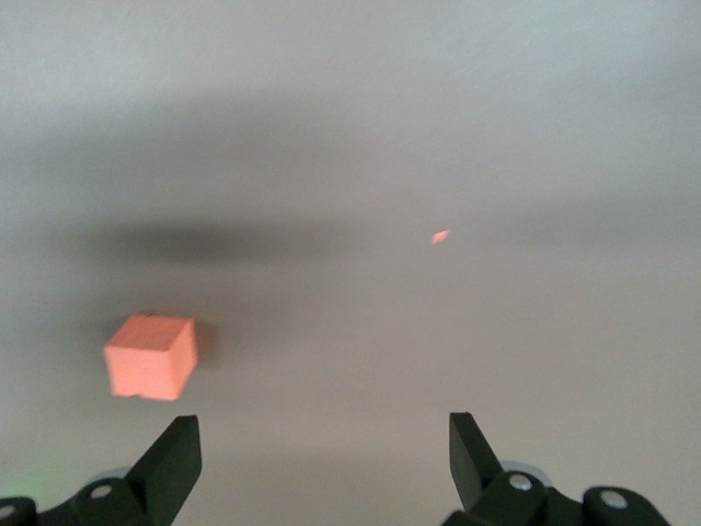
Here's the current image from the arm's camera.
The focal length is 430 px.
Q1. How wide is the orange block from the gripper's point of view?
A: 4.9 cm
B: 9.4 cm
C: 18.1 cm
D: 2.5 cm
A1. B

Q2. Estimate depth: the orange block.
A: 389.7 cm
B: 86.3 cm
C: 183.4 cm
D: 40.6 cm
A2. D

